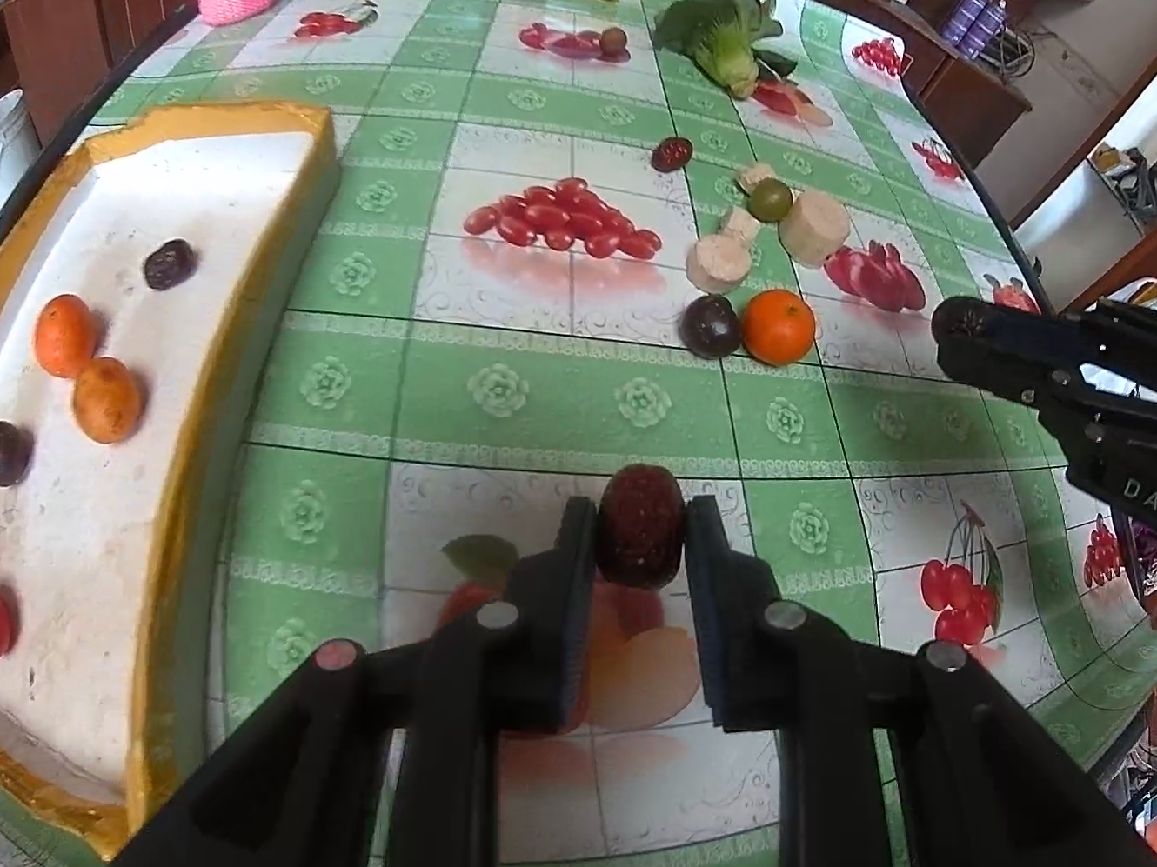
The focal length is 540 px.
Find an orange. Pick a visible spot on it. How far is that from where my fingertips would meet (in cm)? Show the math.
Where the fingertips would meet: at (636, 513), depth ≈ 13.1 cm
Orange: at (778, 323), depth ≈ 22.5 cm
Ahead = object depth - fingertip depth = 22.5 - 13.1 = 9.4 cm
Right of the fingertips ≈ 6.1 cm
Down from the fingertips ≈ -5.7 cm
Distance = √(ahead² + right² + down²) = √(9.4² + 6.1² + (-5.7)²) = 12.6 cm
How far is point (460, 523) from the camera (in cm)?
16.7
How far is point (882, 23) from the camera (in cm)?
107.3
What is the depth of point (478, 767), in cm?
4.6
